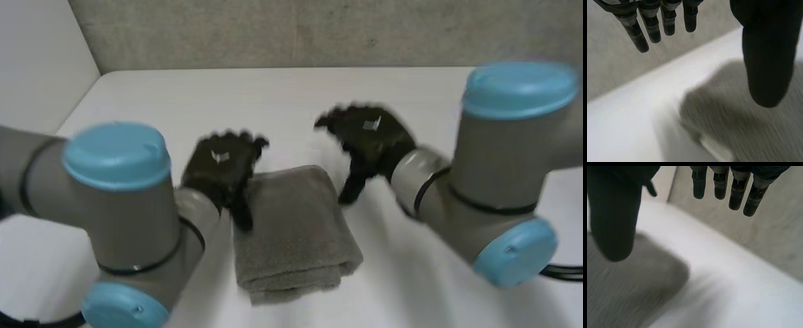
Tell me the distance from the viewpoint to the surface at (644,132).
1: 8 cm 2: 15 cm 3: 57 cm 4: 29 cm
4
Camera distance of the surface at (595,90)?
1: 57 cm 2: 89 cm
1
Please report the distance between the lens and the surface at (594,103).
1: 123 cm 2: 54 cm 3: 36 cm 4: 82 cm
2
